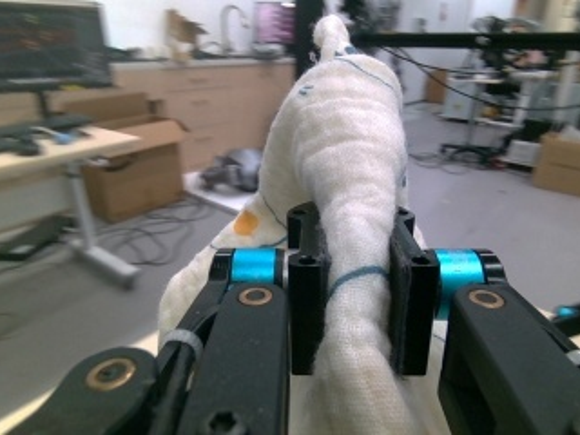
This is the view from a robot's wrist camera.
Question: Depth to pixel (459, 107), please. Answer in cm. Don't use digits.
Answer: five hundred eleven centimetres

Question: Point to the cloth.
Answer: (345, 164)

